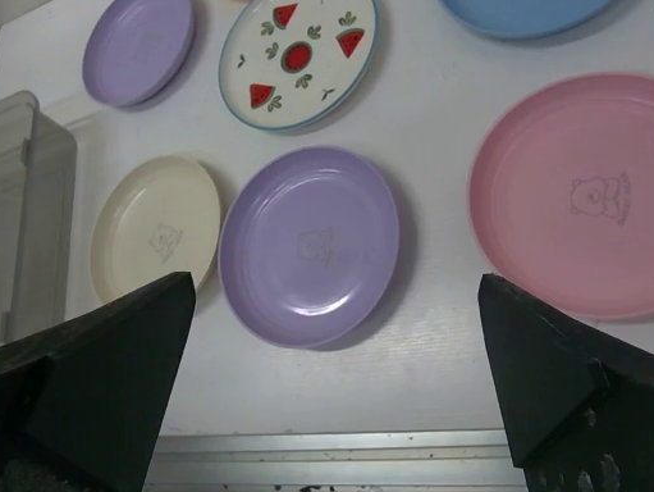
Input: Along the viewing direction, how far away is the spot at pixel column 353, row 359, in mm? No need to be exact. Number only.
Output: 460
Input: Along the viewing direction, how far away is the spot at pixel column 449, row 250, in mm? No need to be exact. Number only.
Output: 441
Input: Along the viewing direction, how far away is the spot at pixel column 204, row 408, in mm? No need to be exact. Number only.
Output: 524
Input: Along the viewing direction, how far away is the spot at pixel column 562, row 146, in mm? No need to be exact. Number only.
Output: 409
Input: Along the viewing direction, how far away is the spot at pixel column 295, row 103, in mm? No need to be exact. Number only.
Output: 557
